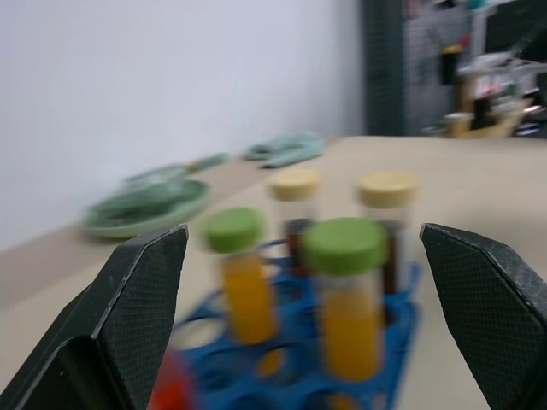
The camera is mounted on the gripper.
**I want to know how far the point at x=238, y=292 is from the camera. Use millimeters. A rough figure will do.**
around 183 mm

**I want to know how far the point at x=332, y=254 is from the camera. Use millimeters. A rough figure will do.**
around 134 mm

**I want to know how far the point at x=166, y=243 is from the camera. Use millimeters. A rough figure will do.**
around 84 mm

